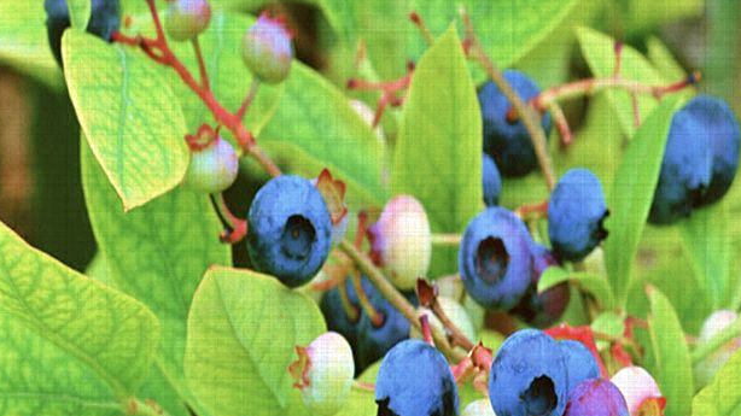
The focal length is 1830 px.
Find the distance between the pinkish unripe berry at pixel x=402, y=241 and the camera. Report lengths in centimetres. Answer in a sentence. Along the camera's viewing axis, the pinkish unripe berry at pixel x=402, y=241 is 22.9 centimetres out.
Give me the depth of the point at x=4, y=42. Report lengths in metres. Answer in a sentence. Along the camera's viewing axis, the point at x=4, y=42 is 0.266 metres out.
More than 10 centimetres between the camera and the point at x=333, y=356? Yep.
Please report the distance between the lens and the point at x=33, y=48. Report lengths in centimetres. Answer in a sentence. In this image, the depth of the point at x=33, y=48 is roughly 26.8 centimetres.
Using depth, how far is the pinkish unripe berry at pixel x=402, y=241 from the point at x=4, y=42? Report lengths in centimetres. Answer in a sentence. Taking depth into account, the pinkish unripe berry at pixel x=402, y=241 and the point at x=4, y=42 are 7.6 centimetres apart.
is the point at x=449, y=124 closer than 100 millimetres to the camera Nope.
